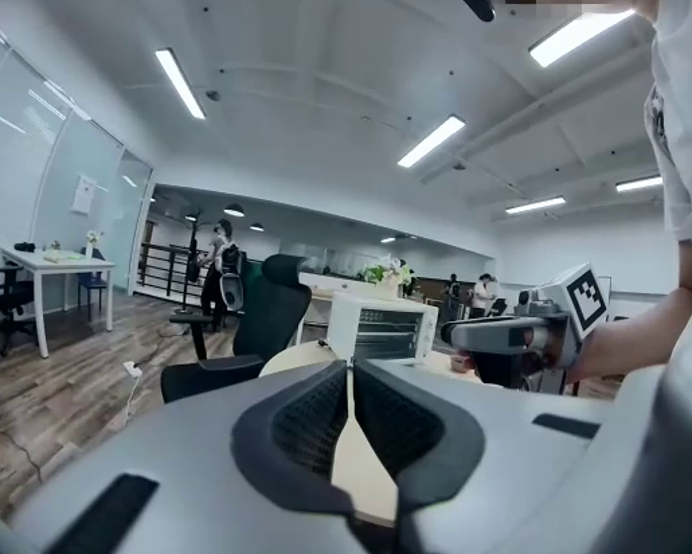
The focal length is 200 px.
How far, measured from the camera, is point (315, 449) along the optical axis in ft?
0.26

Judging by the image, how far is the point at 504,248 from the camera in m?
4.47

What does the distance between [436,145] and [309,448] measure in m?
2.84

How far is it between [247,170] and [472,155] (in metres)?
3.87

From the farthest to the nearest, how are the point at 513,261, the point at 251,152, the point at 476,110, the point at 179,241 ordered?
the point at 513,261, the point at 179,241, the point at 251,152, the point at 476,110

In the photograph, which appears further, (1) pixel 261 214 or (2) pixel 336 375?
(1) pixel 261 214

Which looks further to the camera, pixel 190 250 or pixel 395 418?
pixel 190 250

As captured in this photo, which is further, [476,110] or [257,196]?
[257,196]

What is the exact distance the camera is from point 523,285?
385.1cm

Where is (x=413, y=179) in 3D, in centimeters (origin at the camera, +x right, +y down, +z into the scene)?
(141.2, -204.6, 384.3)

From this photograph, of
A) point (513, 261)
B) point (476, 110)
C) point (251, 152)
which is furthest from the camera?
point (513, 261)

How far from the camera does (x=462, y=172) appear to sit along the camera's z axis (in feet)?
11.01

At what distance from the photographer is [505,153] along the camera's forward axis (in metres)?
2.44

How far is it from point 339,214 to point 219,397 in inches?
145.11

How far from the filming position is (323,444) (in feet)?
0.28

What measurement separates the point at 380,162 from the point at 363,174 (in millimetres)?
476

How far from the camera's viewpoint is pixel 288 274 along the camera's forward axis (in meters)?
1.02

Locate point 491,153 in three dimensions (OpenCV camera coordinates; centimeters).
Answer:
(242.9, -203.5, 257.9)

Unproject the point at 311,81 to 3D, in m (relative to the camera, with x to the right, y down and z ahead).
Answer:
(-0.511, -2.709, 2.087)

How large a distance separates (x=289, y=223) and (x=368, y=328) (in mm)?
4009

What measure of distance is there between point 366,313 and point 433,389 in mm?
686

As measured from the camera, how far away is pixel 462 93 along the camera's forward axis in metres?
1.78

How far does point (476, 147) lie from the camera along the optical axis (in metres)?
2.51
